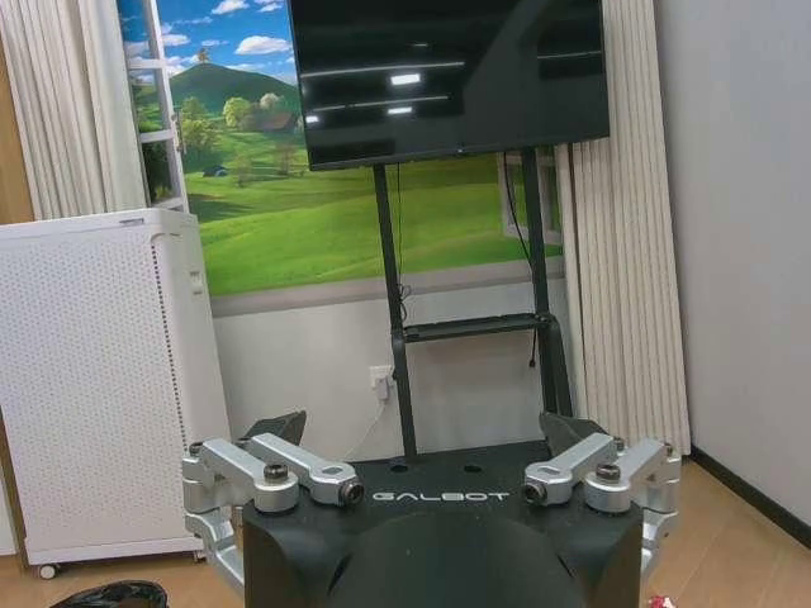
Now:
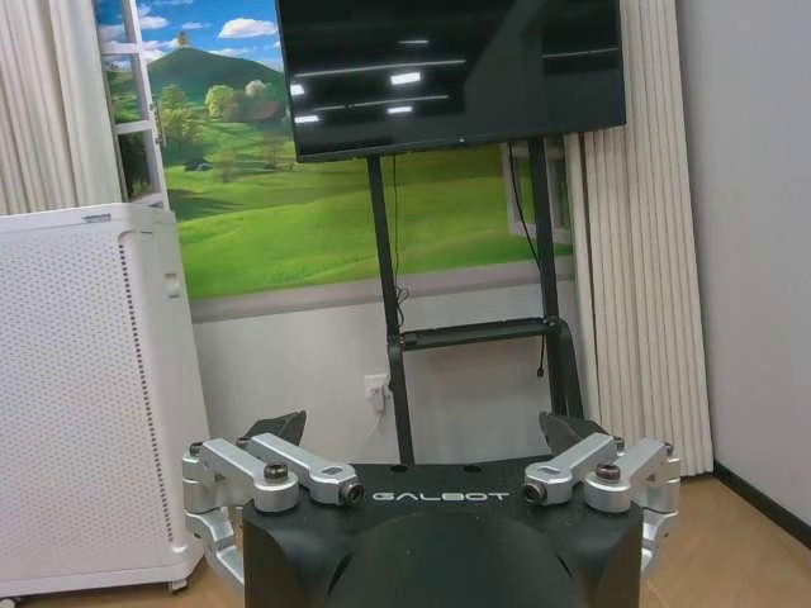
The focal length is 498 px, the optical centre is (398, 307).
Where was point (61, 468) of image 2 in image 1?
[97, 447]
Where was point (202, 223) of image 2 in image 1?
[219, 225]
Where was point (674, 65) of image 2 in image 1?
[654, 81]
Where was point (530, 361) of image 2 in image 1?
[522, 353]
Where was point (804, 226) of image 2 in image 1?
[764, 229]
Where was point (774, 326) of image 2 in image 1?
[742, 319]
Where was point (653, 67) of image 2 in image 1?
[635, 83]
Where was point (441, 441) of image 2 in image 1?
[441, 429]
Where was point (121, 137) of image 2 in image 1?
[144, 145]
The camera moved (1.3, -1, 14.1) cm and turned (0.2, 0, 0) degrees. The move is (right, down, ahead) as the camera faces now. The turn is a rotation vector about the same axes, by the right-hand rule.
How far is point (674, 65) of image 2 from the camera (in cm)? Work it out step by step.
Match in image 1: (654, 81)
Lens distortion: small
With the camera's turn undone = (654, 81) rotated by (-0.2, 0, 0) degrees = (654, 83)
Disparity in x = 654 - 674 = -20 px
Pixels from centre = 654 - 398 = 256 px
Depth = (focal length * move right - pixels from centre * move ahead) / disparity = (498 * 1.3 - 256 * 14.1) / (-20) = (647.4 - 3609.6) / (-20) = -2962.2 / (-20) = 148.1 cm
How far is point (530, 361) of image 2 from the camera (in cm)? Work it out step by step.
Match in image 1: (522, 353)
Lens distortion: small
With the camera's turn undone = (522, 353) rotated by (-0.2, 0, 0) degrees = (522, 355)
Disparity in x = 522 - 530 = -8 px, too small to triangulate
Depth ~ 177.0 cm
